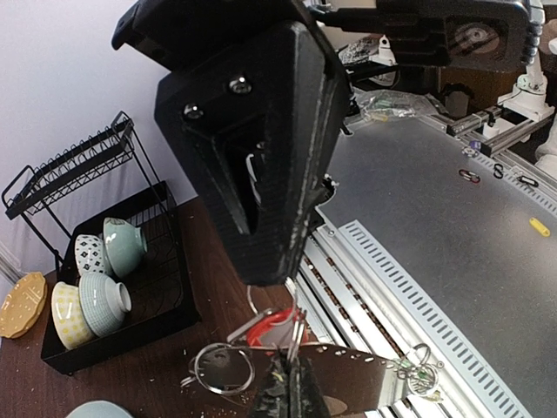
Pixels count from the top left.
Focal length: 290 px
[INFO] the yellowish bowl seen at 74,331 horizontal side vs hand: left
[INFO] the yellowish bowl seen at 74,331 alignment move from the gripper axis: 0.329 m left, then 0.216 m down
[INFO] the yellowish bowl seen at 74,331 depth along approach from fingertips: 0.172 m
